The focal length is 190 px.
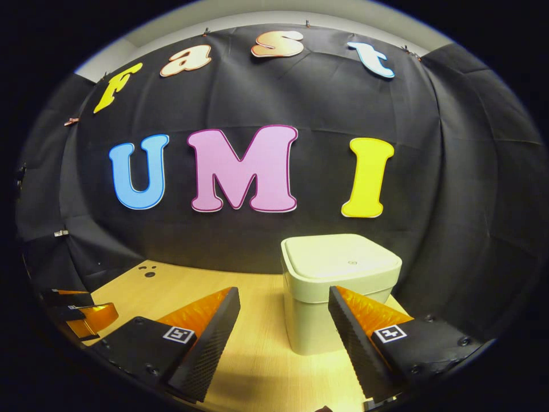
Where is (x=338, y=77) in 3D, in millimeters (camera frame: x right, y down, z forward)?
(208, -498, 449)

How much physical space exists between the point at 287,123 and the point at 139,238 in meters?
0.806

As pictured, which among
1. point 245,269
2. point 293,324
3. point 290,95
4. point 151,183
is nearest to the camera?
point 293,324

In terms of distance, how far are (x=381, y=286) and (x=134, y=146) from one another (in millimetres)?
844

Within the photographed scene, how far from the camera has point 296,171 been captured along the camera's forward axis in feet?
1.787

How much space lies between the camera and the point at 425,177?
0.516 metres

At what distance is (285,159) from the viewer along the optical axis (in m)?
0.532

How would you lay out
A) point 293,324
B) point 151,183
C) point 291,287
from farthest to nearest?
point 151,183
point 293,324
point 291,287

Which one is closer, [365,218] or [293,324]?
[293,324]

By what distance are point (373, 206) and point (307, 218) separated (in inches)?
9.36

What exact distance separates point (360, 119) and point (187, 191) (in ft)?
2.060

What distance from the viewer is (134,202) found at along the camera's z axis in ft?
1.874

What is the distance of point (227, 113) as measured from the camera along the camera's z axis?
1.623 ft

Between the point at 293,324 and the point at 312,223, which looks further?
the point at 312,223

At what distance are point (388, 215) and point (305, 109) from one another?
50.2 cm

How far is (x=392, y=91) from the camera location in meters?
0.446

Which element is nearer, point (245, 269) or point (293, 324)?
point (293, 324)

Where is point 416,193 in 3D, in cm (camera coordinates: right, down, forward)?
(52.6, -6.0, 53.9)

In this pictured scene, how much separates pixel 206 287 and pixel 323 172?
624 mm

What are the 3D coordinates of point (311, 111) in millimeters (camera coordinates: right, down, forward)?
(109, -328, 489)

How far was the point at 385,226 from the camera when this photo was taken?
0.593 m

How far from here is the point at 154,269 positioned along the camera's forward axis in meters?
0.700

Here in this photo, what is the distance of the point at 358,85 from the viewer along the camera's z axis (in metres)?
0.452
